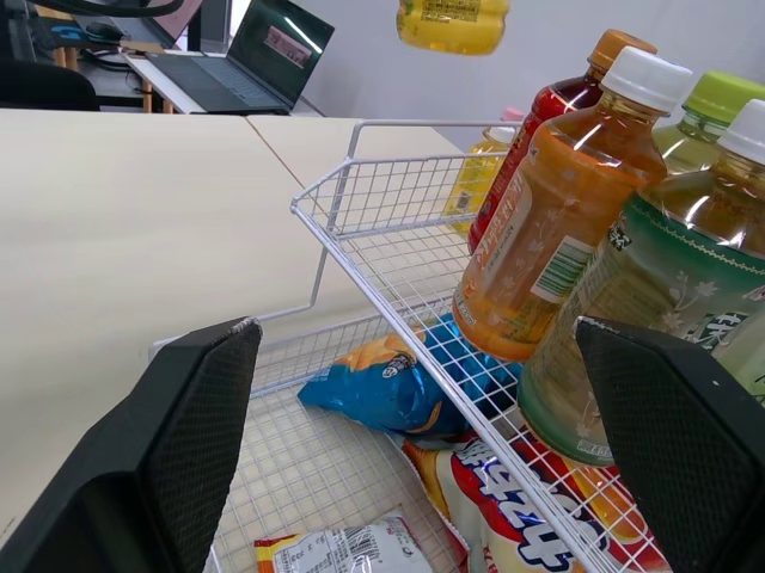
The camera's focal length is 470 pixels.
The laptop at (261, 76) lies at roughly 46.7 inches from the camera.
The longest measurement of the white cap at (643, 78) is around 1.2 inches.
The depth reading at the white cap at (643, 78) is 6.7 inches.
